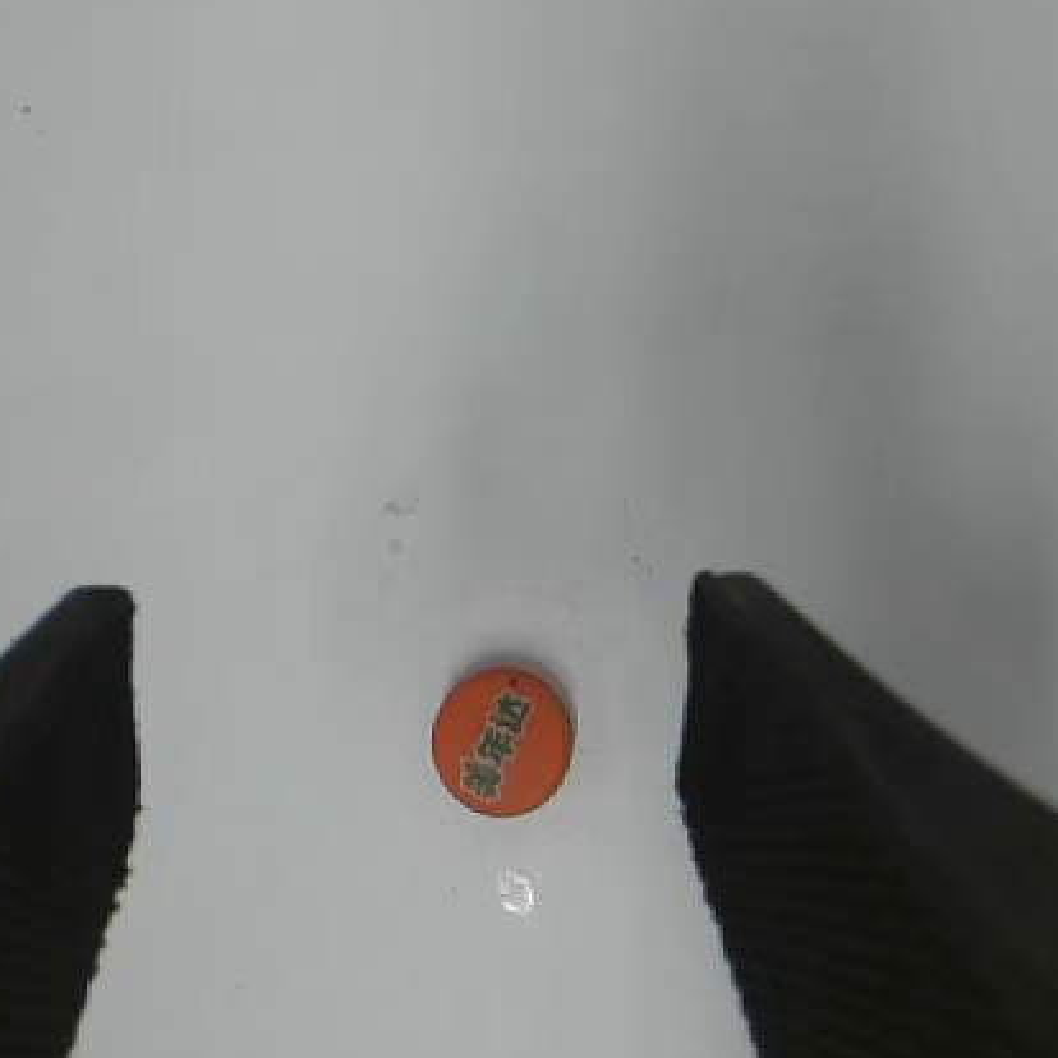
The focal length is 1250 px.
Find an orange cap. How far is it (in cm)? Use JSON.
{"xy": [502, 739], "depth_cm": 26.5}
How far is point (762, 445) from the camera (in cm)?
26.6
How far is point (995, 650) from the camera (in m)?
0.25
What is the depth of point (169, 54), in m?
0.30
